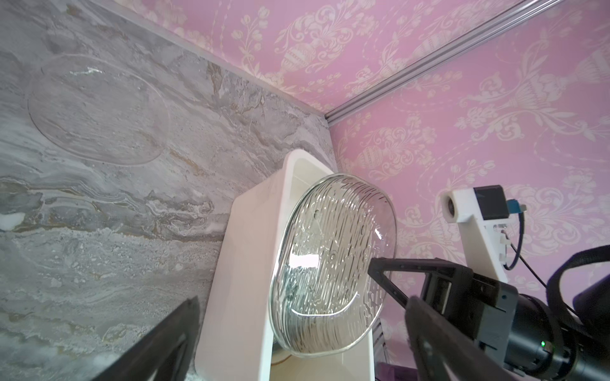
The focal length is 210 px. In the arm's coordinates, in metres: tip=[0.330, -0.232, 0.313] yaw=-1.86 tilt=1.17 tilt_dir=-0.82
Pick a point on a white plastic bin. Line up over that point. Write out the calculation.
White plastic bin: pixel (236, 342)
Spot straight below the gripper: (122, 301)
Offset right in the picture ≈ 0.093 m
Offset up in the picture ≈ -0.039 m
Picture right, in the arm's axes = (cos(yaw), sin(yaw)) = (cos(-1.86), sin(-1.86)) = (-0.285, -0.958)
Picture up, in the arm's axes = (-sin(yaw), cos(yaw)) = (0.958, -0.285)
Move = offset right × picture right + offset up × picture up = 0.093 × (-0.285, -0.958) + (-0.039) × (0.958, -0.285) = (-0.064, -0.078) m
New position = tip + move = (0.330, -0.232) + (-0.064, -0.078) = (0.266, -0.310) m
Distance to move = √((-0.064)² + (-0.078)²) = 0.101 m
Lined up before the move (within 0.02 m)? 0.101 ≥ 0.02, so no
